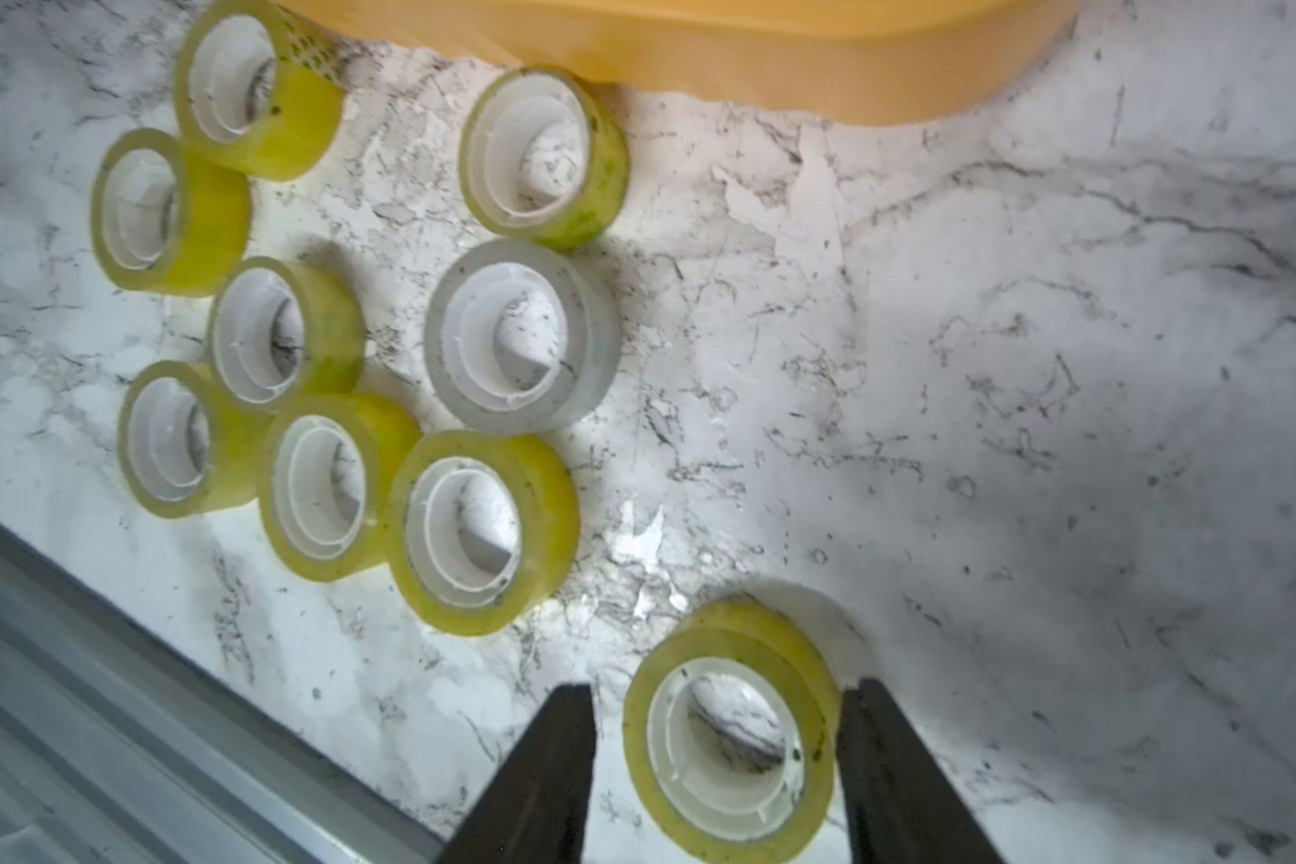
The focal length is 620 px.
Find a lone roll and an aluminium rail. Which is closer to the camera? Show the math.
Lone roll: at (728, 851), depth ≈ 13.3 cm
Aluminium rail: at (98, 698), depth ≈ 21.8 cm
Compare the depths: 13.3 < 21.8
Answer: lone roll
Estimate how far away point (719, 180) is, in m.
0.16
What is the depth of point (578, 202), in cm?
14.9
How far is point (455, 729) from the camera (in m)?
0.17
